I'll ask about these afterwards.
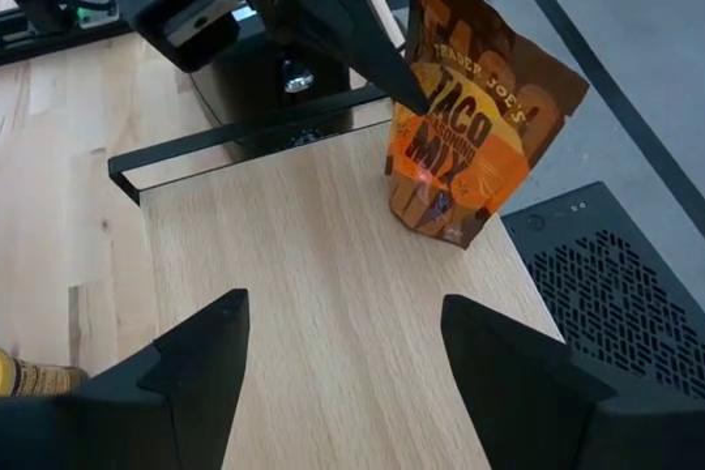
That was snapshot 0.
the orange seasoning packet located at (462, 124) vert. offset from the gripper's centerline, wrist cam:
3.9 centimetres up
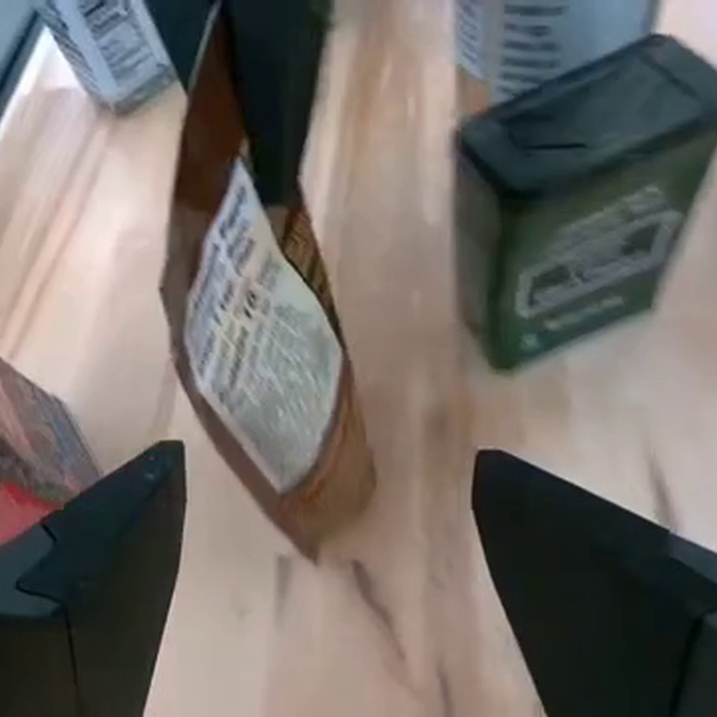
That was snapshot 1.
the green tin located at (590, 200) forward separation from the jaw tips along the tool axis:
5.7 centimetres
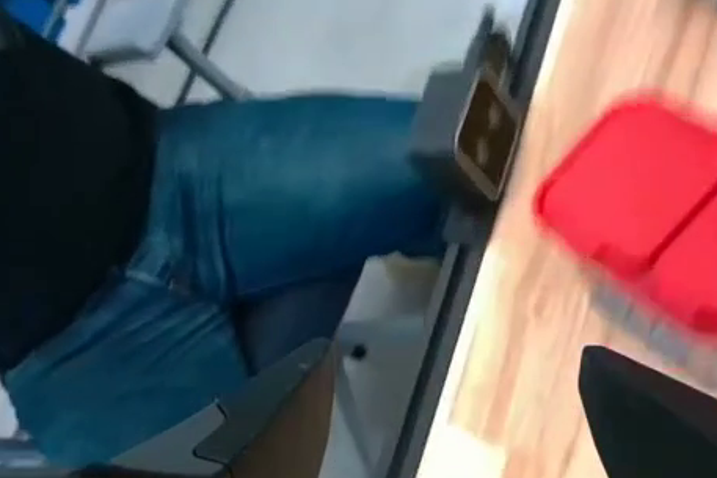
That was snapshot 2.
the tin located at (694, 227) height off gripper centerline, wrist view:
2.5 centimetres up
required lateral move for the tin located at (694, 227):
right
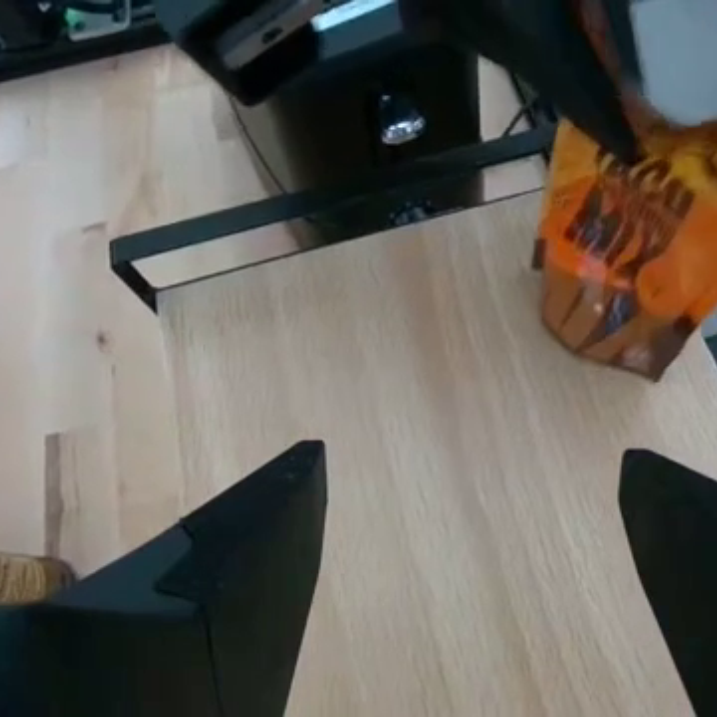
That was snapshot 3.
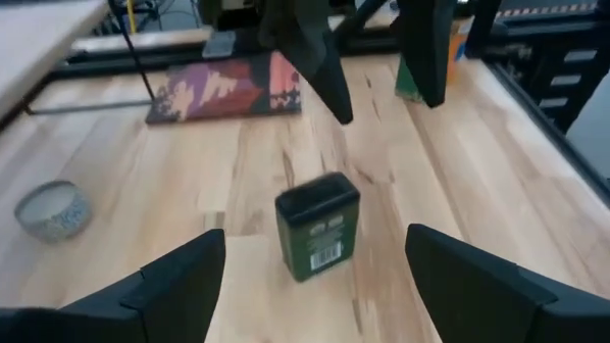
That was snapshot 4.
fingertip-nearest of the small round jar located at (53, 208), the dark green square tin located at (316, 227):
the dark green square tin
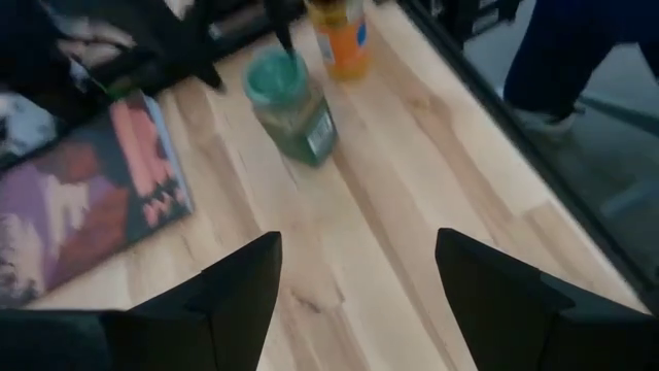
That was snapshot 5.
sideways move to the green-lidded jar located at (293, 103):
3.6 centimetres to the left
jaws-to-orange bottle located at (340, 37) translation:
0.4 centimetres to the left, 8.0 centimetres up and 21.6 centimetres forward
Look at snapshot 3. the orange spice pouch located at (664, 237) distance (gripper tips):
10.5 centimetres
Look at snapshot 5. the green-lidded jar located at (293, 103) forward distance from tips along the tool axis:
13.5 centimetres
